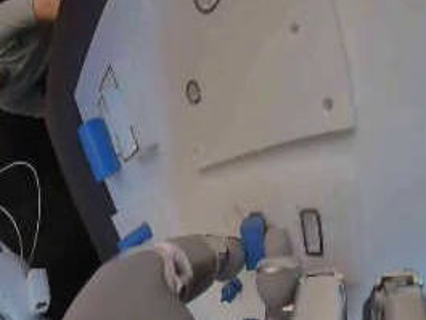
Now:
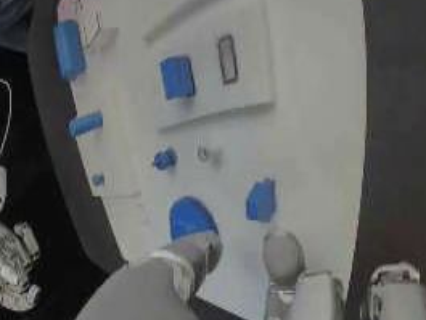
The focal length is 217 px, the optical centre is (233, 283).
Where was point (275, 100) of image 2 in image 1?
[360, 274]
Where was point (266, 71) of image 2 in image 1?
[355, 254]
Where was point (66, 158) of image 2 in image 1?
[105, 239]
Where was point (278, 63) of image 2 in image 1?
[367, 242]
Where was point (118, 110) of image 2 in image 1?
[170, 228]
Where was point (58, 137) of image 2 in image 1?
[94, 219]
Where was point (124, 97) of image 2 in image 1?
[177, 219]
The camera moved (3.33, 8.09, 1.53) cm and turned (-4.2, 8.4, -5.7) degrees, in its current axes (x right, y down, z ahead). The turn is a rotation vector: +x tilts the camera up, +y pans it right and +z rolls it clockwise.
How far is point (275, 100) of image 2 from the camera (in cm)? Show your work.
Match in image 1: (360, 274)
Lens distortion: too large to triangulate
Depth by eye ~ 11.1 cm
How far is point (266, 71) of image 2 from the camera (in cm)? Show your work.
Match in image 1: (355, 254)
Lens distortion: too large to triangulate
Depth by eye ~ 9.9 cm
